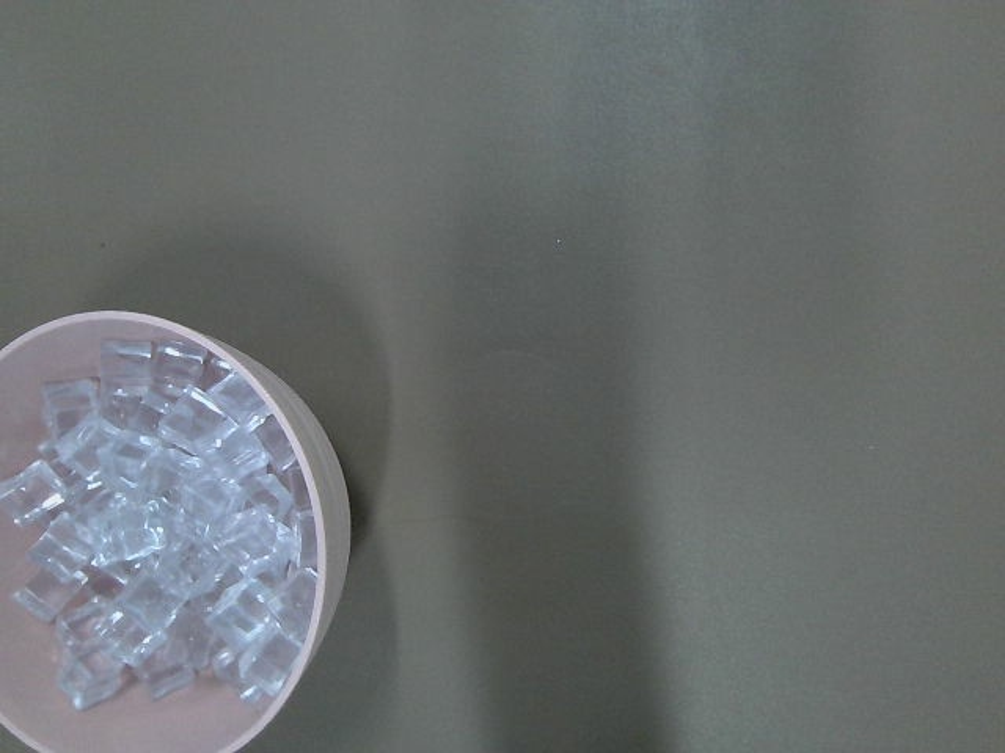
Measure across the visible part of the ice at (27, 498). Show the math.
Actual span ≈ 2.9 cm
Edge pixels: (8, 514), (56, 475)
Span in the image = sqrt((56 - 8)^2 + (514 - 475)^2) = 62 px
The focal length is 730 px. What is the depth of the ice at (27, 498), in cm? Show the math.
Distance = focal length * actual span / span in the image = 730 * 2.9 / 62 = 34.1 cm
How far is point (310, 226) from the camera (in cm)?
38.9
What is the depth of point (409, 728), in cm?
38.2
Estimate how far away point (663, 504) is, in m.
0.35
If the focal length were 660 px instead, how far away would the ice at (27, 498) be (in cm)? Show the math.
Distance = focal length * actual span / span in the image = 660 * 2.9 / 62 = 30.9 cm
